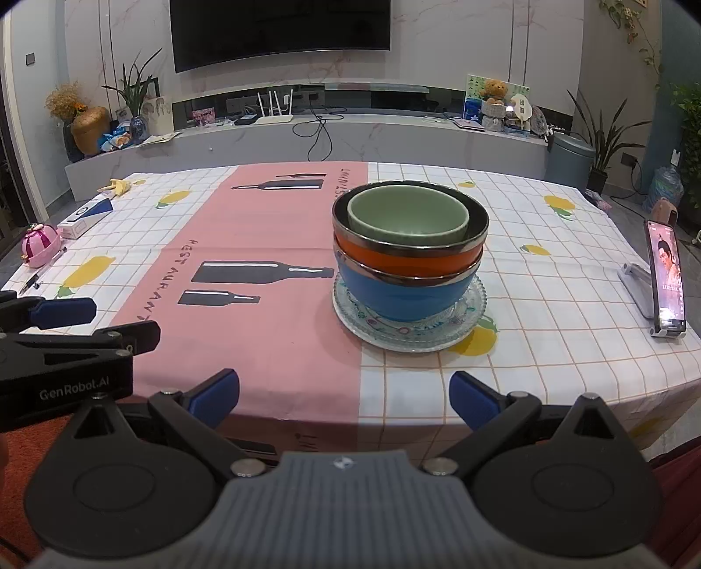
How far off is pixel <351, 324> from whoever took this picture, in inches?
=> That's 10.9 in.
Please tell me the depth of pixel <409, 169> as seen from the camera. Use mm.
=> Roughly 617 mm.
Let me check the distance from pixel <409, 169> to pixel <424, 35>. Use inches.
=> Close to 51.2 in.
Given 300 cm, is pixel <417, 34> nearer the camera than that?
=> yes
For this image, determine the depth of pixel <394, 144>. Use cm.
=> 146.9 cm from the camera.
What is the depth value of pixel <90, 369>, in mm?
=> The depth is 91 mm.
